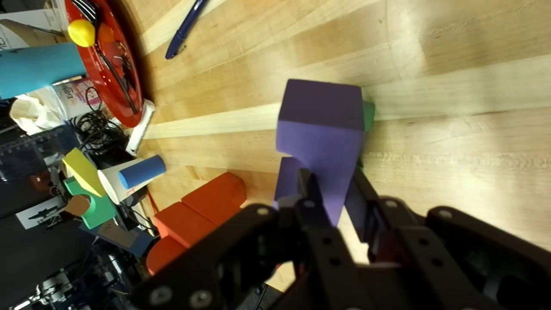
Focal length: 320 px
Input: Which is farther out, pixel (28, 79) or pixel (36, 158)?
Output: pixel (36, 158)
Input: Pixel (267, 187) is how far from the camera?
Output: 378 millimetres
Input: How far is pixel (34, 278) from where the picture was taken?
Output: 4198 millimetres
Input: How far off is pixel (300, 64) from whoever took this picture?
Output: 263 millimetres
